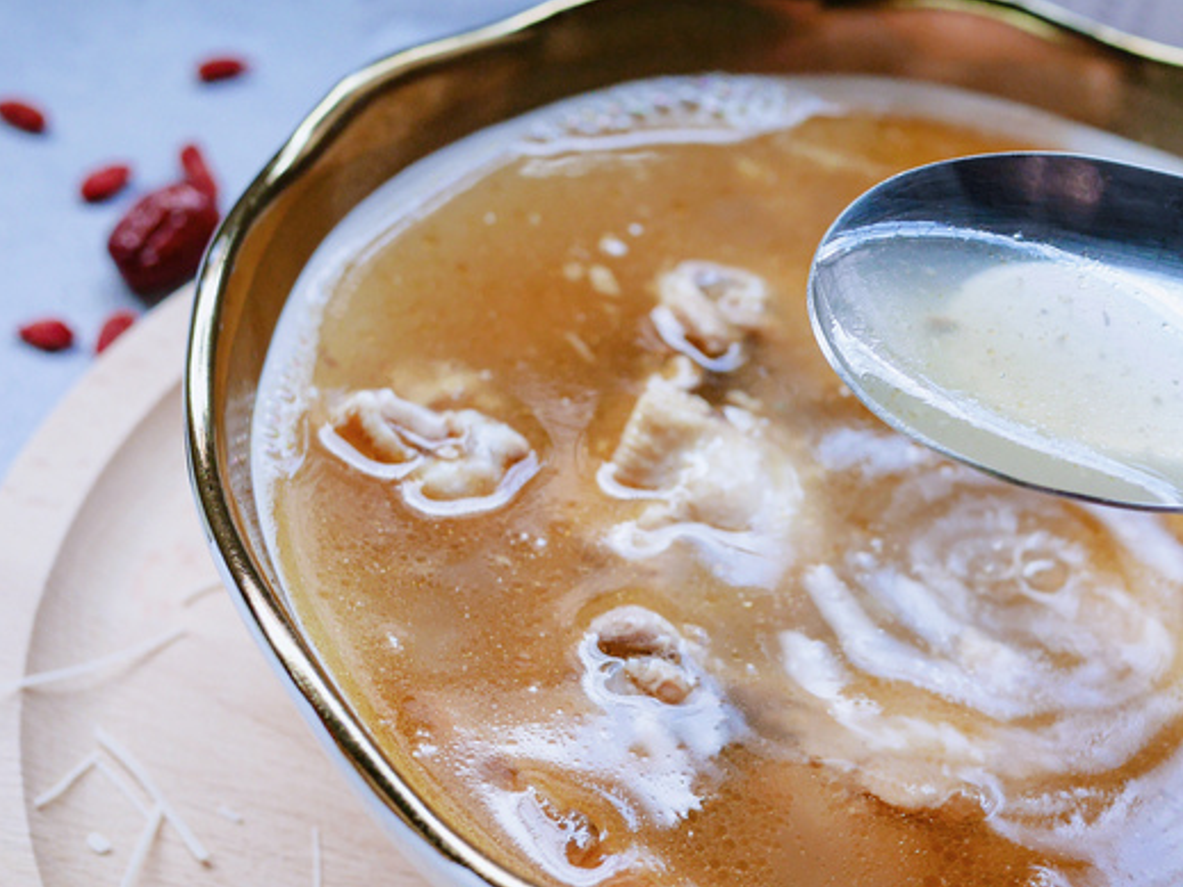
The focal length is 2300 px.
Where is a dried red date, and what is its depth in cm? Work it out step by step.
Pixel: (167, 229)
Edges: (131, 286), (206, 160)
Span in the image = sqrt((206 - 131)^2 + (286 - 160)^2) = 147 px
Real span: about 1.9 cm
Distance = focal length * real span / span in the image = 2300 * 1.9 / 147 = 29.7 cm
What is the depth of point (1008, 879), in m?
0.216
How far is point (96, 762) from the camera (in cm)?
23.7
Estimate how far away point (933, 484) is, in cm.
24.4
